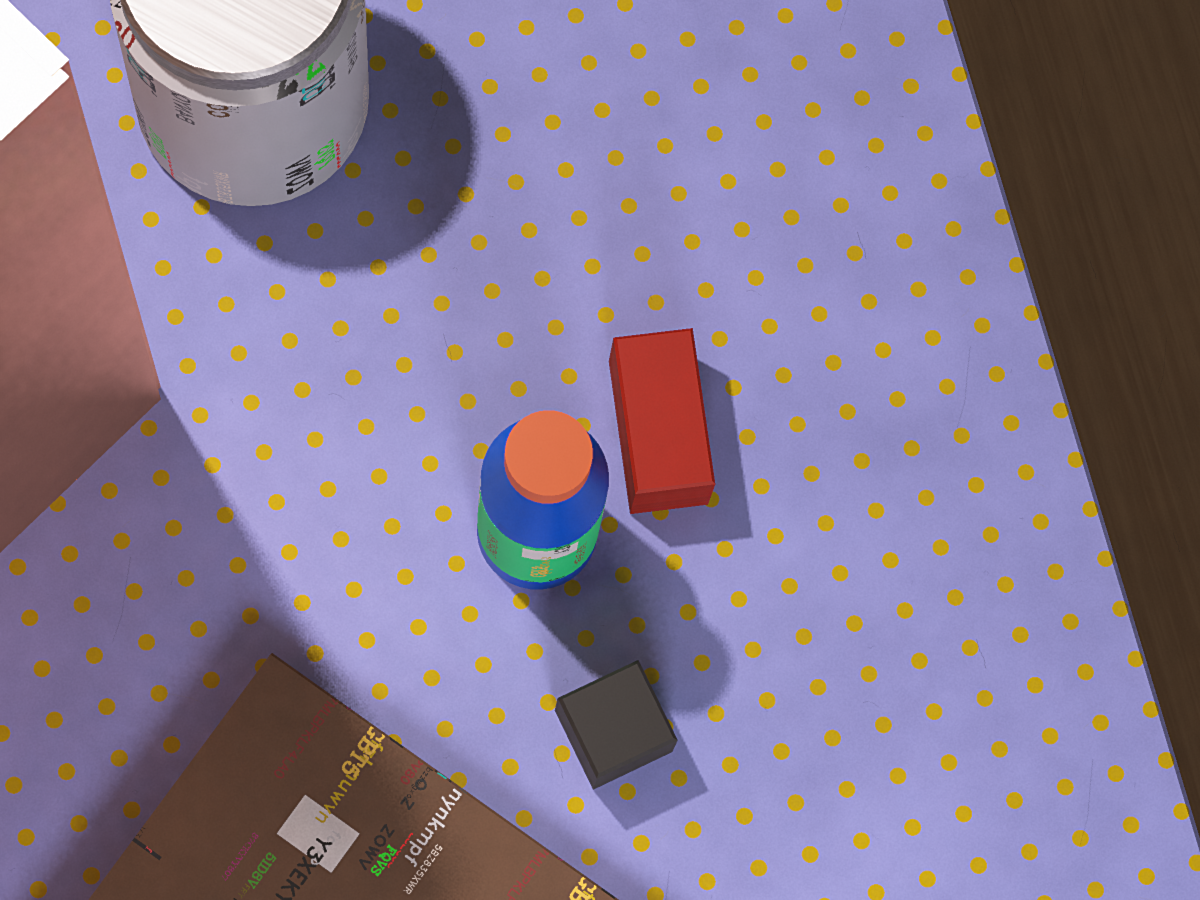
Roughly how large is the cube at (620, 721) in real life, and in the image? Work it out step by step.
Real size ≈ 3.6 cm
Opposite edges: (571, 745), (659, 703)
Apparent size = √((659 − 571)² + (745 − 703)²) = 98 px
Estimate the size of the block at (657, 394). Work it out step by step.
Real size ≈ 6.7 cm
Opposite edges: (649, 333), (673, 508)
Apparent size = √((673 − 649)² + (508 − 333)²) = 177 px
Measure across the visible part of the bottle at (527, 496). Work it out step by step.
Real size ≈ 4.3 cm
Opposite edges: (480, 487), (602, 512)
Apparent size = √((602 − 480)² + (512 − 487)²) = 125 px
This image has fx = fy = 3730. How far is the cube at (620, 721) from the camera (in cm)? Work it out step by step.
Distance = focal length × real size / apparent size = 3730 × 3.6 / 98 = 137.0 cm
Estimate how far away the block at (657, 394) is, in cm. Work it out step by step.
Distance = focal length × real size / apparent size = 3730 × 6.7 / 177 = 141.2 cm
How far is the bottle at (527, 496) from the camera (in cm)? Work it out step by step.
Distance = focal length × real size / apparent size = 3730 × 4.3 / 125 = 128.3 cm
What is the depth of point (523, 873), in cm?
136.1
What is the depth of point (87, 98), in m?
1.434
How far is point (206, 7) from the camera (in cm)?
128.9
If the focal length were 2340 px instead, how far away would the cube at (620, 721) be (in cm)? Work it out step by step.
Distance = focal length × real size / apparent size = 2340 × 3.6 / 98 = 86.0 cm
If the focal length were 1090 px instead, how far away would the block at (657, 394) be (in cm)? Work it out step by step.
Distance = focal length × real size / apparent size = 1090 × 6.7 / 177 = 41.3 cm
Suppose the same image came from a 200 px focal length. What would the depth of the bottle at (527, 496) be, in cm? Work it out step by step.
Distance = focal length × real size / apparent size = 200 × 4.3 / 125 = 6.9 cm
